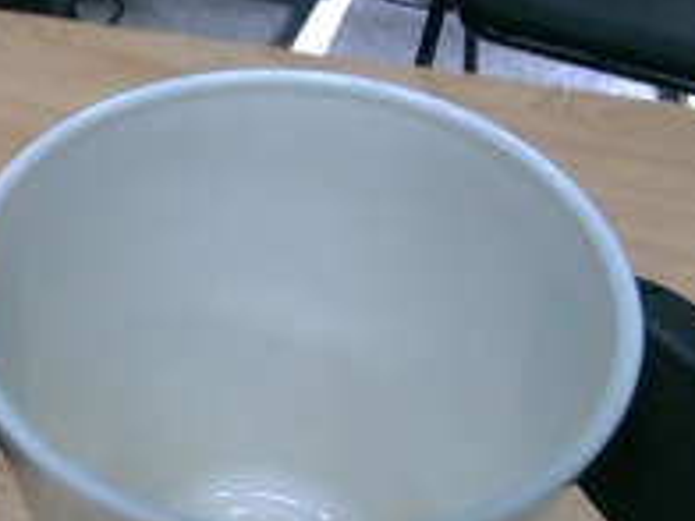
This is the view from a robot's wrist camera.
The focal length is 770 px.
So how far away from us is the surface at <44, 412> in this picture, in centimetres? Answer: 9.0 cm
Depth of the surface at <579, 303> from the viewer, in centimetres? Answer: 8.3 cm
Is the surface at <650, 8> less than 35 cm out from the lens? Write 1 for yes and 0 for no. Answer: 0
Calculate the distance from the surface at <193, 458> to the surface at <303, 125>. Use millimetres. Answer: 78 mm
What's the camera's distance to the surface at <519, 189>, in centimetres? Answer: 8.9 cm
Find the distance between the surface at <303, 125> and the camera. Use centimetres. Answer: 9.5 cm
